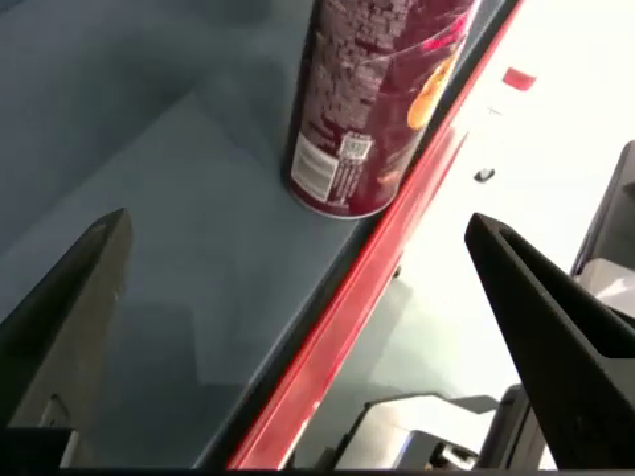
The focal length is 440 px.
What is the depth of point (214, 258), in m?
0.217
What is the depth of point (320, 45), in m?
0.166
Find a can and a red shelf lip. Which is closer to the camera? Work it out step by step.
Can: pixel (385, 44), depth ≈ 14.9 cm
Red shelf lip: pixel (265, 448), depth ≈ 18.7 cm
Compare the depths: 14.9 < 18.7
Answer: can
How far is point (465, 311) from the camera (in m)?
1.160
